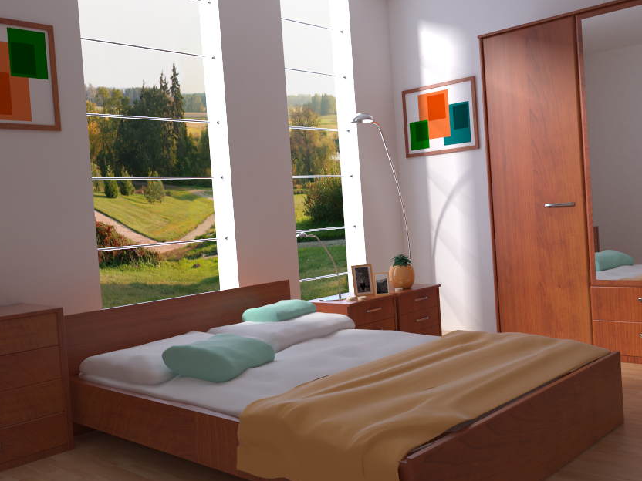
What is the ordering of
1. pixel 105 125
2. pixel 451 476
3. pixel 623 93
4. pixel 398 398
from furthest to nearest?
pixel 105 125
pixel 623 93
pixel 398 398
pixel 451 476

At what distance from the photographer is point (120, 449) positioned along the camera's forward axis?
117 inches

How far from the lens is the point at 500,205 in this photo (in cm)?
424

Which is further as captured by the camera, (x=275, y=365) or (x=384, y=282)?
(x=384, y=282)

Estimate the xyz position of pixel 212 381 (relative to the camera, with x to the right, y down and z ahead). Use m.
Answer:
(-0.43, 0.56, 2.73)

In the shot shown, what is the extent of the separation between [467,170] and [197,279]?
2746 millimetres

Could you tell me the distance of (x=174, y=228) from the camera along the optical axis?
621cm

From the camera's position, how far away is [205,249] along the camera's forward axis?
6.37m

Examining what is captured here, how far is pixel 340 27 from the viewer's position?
5042 mm

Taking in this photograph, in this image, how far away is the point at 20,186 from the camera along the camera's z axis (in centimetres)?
328

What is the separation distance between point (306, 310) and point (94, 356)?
115 cm

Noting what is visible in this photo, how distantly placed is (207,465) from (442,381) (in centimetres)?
87

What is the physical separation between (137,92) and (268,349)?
373 cm

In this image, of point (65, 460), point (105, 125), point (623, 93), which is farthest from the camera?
point (105, 125)

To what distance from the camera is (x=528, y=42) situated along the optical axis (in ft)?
13.2

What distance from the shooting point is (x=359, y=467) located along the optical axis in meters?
1.87

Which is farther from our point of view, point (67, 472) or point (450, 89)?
point (450, 89)

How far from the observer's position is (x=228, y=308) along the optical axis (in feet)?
12.5

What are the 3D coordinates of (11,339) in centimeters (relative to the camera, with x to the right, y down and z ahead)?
(-126, 40, 284)

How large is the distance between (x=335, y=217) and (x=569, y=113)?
3.40m

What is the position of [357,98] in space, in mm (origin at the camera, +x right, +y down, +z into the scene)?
(270, -1048, 5018)

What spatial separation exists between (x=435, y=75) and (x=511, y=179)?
1262 mm

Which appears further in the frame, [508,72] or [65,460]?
[508,72]
